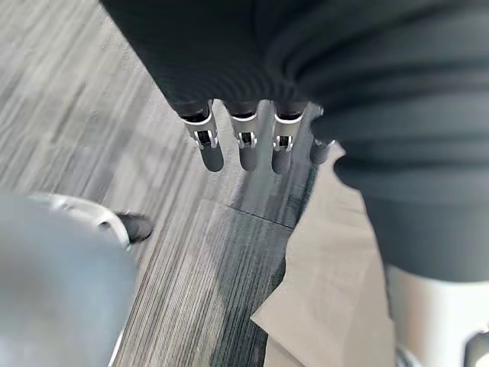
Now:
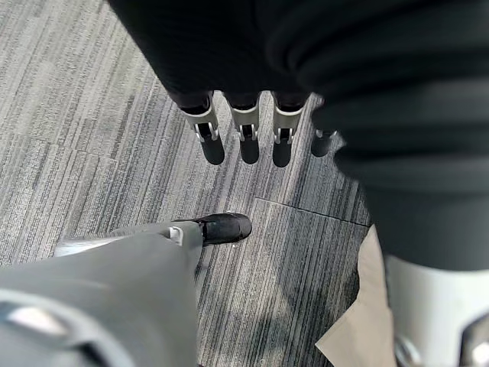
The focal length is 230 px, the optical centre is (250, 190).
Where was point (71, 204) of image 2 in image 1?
out of view
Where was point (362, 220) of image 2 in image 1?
[290, 223]
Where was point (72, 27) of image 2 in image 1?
out of view
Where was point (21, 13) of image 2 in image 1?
out of view
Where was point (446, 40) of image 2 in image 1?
on the gripper
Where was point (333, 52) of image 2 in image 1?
on the gripper
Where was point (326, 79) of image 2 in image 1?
on the gripper
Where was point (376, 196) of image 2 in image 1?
on the gripper
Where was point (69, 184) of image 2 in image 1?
out of view
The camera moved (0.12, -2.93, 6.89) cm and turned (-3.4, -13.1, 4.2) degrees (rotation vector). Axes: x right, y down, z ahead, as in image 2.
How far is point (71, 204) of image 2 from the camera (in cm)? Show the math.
Same point in image 1: out of view, so can't triangulate
Estimated depth ≈ 55.6 cm
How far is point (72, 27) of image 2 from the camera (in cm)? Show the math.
Same point in image 1: out of view, so can't triangulate
Estimated depth ≈ 58.9 cm
